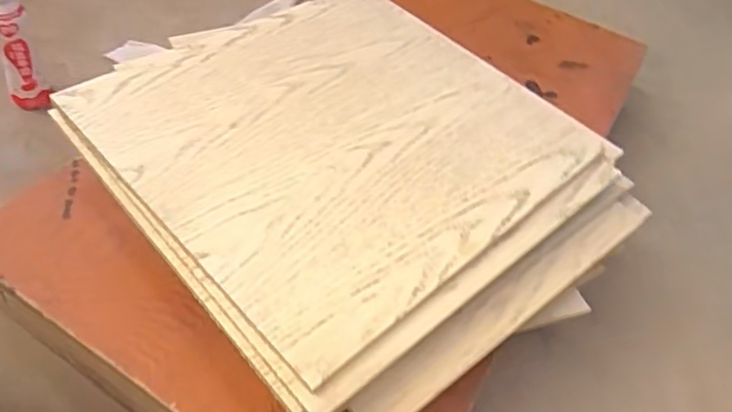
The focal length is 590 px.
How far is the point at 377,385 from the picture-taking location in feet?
1.702

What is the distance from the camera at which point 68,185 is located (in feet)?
2.247

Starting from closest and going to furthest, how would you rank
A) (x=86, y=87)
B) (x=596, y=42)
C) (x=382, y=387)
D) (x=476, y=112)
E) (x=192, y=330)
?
(x=382, y=387), (x=192, y=330), (x=86, y=87), (x=476, y=112), (x=596, y=42)

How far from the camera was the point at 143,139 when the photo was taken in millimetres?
615

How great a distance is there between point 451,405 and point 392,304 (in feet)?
0.400

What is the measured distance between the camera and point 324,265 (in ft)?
1.796

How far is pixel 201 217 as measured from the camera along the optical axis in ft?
1.831

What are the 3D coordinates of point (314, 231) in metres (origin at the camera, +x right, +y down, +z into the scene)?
(-0.050, 0.024, 0.570)

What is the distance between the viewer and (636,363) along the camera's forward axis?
29.53 inches

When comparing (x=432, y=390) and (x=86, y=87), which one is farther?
(x=86, y=87)

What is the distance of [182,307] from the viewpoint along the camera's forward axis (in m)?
0.603

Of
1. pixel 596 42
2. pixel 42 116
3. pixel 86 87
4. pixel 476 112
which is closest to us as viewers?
pixel 86 87

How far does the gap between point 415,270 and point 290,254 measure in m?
0.119

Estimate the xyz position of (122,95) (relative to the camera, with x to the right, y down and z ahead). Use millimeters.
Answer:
(-274, -124, 647)

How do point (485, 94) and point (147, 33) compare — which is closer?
point (485, 94)

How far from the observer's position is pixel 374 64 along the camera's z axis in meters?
0.758

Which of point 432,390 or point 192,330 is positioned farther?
point 192,330

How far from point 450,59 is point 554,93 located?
9.61 inches

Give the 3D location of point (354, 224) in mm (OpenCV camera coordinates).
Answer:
(-12, 18, 582)

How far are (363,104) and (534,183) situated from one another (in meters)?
0.217

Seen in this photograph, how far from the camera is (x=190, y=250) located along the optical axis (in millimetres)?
537

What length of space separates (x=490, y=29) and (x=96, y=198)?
0.717 m

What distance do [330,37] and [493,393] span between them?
49.4 cm
